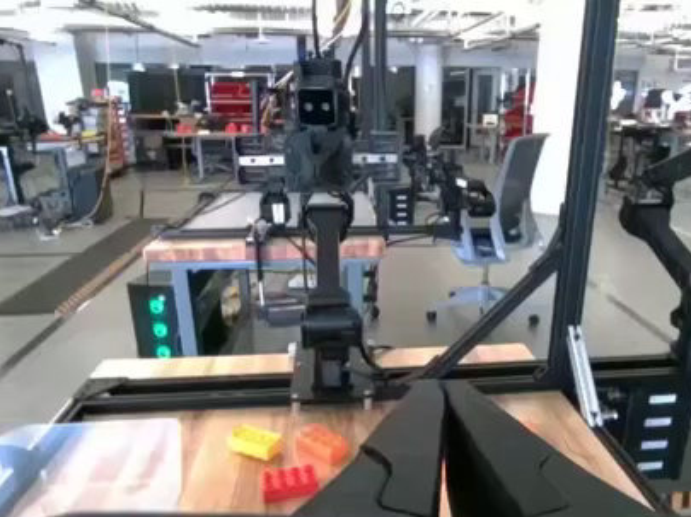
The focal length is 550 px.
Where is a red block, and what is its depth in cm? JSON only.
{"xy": [290, 483], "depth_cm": 62.8}
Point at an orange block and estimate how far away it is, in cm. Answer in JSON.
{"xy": [318, 441], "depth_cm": 70.6}
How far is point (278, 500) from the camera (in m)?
0.625
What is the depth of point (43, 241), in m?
4.845
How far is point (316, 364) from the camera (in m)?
0.824
